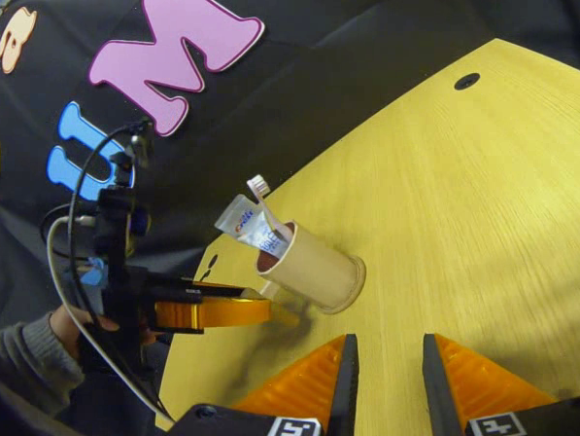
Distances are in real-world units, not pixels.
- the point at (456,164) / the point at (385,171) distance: 136 mm
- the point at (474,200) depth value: 274 mm
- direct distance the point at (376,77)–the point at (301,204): 340 mm
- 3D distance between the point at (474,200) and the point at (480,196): 9 mm
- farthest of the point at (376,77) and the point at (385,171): the point at (376,77)
